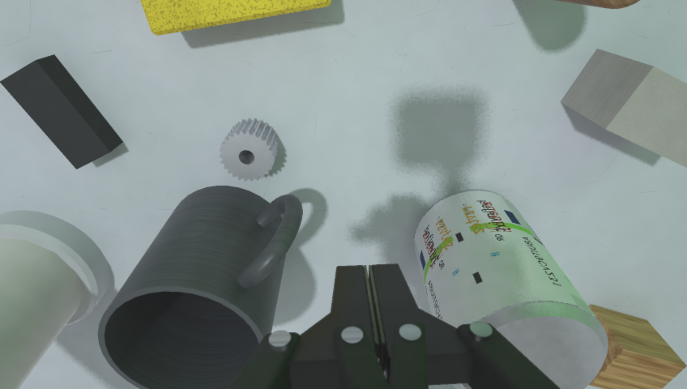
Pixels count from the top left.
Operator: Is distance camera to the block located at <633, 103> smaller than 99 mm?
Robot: no
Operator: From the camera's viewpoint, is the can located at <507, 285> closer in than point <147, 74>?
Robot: yes
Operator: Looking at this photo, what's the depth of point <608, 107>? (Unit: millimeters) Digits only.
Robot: 205
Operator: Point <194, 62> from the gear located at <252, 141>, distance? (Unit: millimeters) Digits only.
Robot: 55
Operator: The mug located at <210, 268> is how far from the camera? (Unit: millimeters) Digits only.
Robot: 199
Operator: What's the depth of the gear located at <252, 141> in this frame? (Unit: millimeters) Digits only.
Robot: 229
